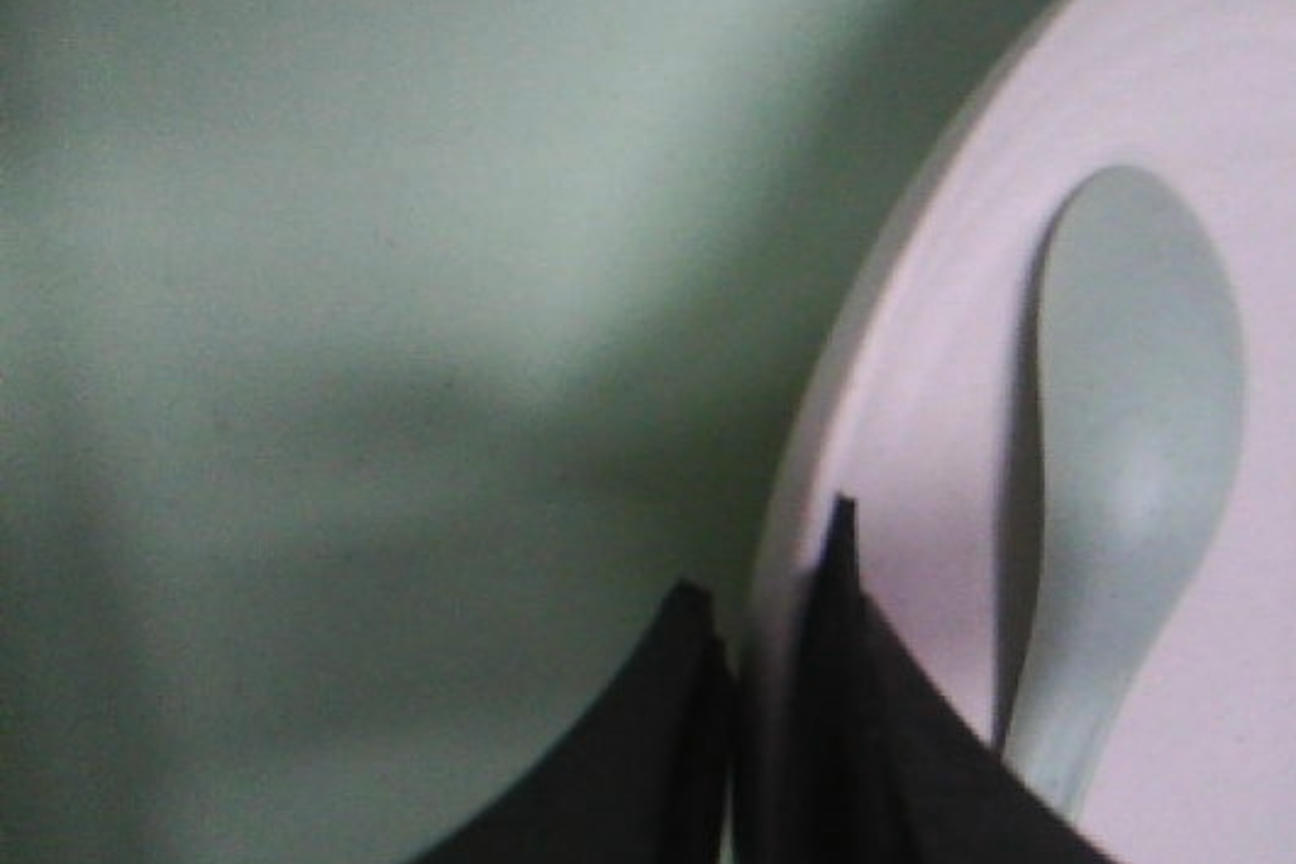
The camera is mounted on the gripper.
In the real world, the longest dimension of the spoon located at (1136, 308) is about 7.9 cm.
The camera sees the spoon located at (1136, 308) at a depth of 16.5 cm.
